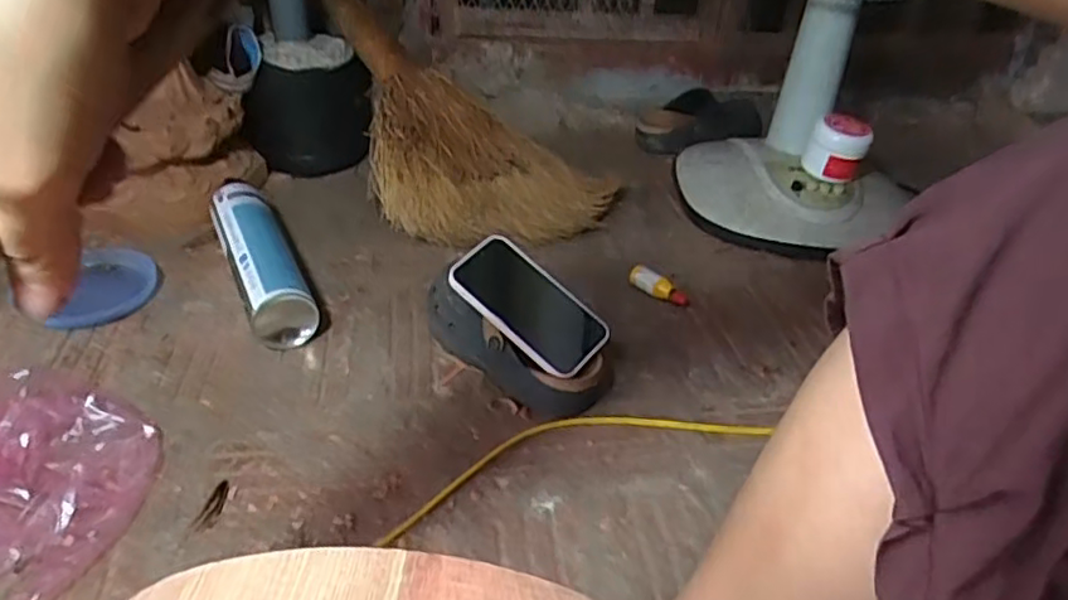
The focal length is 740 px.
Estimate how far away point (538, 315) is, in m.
0.66
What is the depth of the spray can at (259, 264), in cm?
79.1
